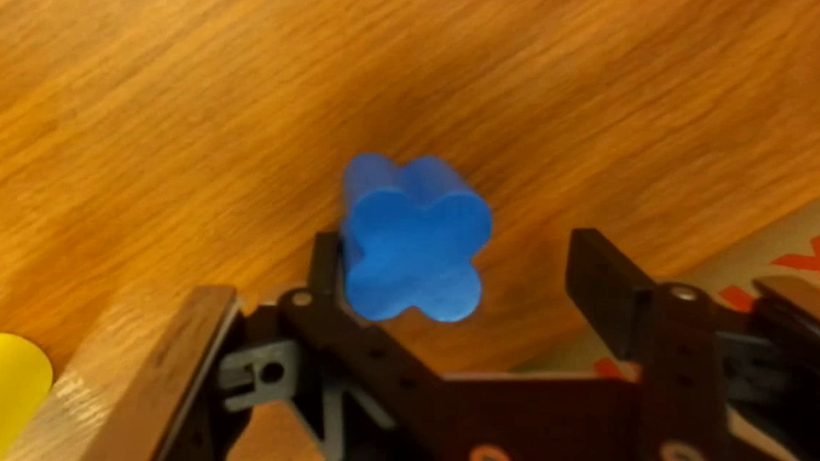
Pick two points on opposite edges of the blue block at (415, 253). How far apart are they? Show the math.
Actual size ≈ 4.5 cm
Endpoints: (414, 307), (419, 158)
Size in the image = √((419 - 414)² + (307 - 158)²) = 149 px
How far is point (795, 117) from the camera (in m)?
0.171
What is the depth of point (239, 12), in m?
0.154
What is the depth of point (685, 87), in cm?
16.7
